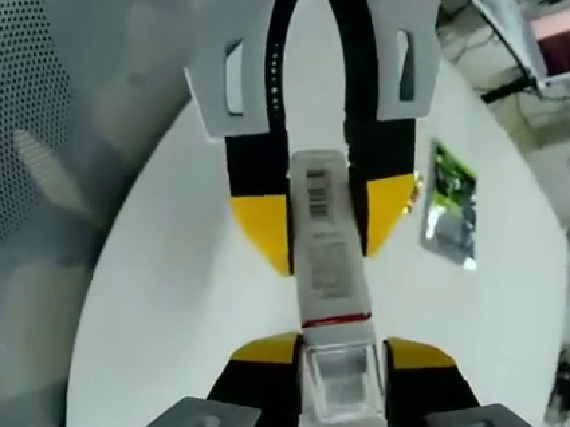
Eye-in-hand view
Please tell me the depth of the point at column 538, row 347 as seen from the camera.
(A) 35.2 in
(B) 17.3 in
(B)
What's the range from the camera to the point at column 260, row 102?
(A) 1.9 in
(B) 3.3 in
(B)
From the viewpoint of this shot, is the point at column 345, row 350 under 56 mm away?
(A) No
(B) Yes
(A)
